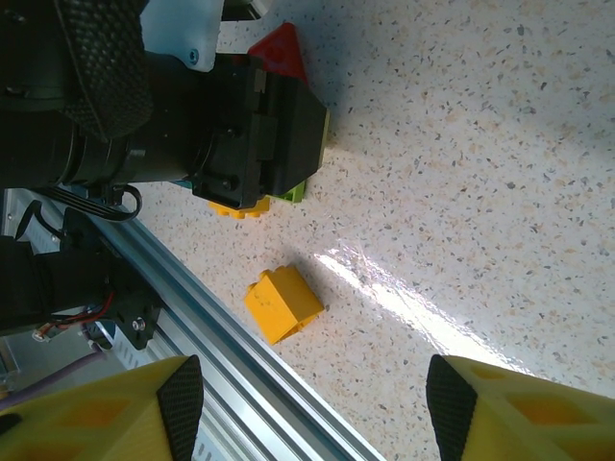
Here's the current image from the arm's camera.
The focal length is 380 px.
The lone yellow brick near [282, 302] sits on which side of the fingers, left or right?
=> left
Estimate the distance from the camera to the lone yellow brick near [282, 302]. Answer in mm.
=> 243 mm
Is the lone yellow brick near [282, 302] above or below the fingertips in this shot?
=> above
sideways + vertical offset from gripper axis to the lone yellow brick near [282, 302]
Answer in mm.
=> left: 19 mm, down: 75 mm
